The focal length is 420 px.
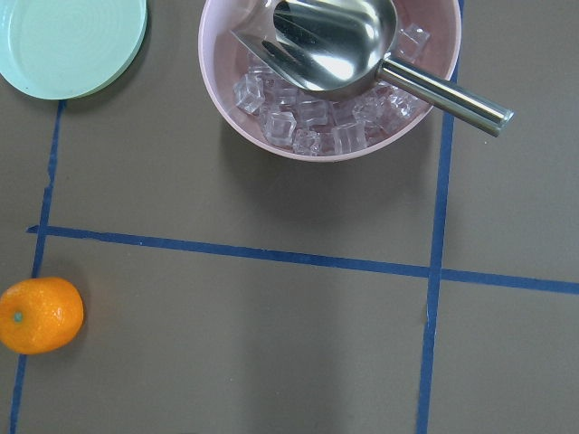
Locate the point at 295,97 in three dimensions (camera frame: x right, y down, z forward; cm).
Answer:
(0.4, -10.4, 36.6)

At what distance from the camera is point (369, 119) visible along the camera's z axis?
0.35 meters

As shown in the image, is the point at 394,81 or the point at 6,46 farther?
the point at 6,46

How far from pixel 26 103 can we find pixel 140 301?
0.26 meters

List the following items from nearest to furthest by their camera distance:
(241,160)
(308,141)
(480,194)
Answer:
(308,141)
(480,194)
(241,160)

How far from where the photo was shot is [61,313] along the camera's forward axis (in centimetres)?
39.1

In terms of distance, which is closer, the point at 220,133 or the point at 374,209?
the point at 374,209

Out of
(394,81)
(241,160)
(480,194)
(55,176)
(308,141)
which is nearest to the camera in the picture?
(394,81)

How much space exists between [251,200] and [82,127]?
203mm

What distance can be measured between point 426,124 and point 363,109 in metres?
0.08

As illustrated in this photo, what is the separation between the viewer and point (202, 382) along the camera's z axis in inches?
16.00

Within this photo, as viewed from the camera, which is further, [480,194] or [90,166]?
[90,166]

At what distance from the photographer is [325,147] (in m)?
0.35

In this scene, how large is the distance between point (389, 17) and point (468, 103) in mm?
88

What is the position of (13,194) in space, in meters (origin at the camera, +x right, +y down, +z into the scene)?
(-0.301, -0.023, 0.453)

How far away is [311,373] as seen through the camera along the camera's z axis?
0.39 m

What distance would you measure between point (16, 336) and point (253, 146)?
281 mm

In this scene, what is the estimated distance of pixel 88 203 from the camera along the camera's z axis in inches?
17.31

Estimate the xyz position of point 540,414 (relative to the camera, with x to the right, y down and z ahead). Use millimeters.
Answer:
(218, 174, 362)

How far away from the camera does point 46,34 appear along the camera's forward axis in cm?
46.1

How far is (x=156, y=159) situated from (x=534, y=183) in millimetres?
364

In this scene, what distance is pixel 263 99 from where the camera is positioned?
364 millimetres

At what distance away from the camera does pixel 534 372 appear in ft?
1.20
